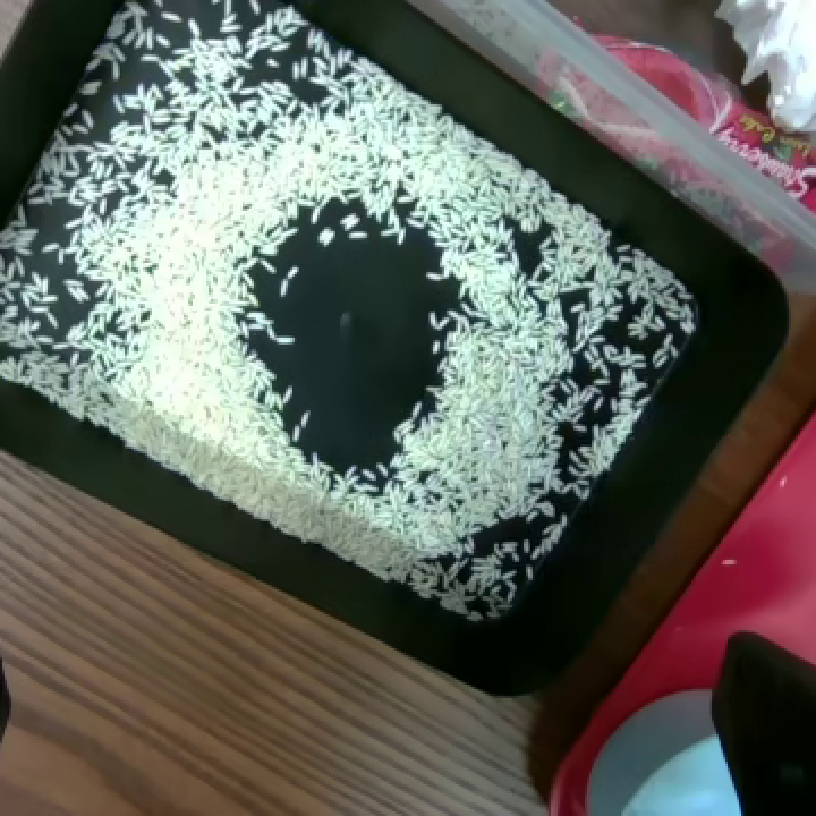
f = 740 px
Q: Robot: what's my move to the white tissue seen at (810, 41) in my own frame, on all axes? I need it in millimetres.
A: right by 151 millimetres, up by 76 millimetres, forward by 207 millimetres
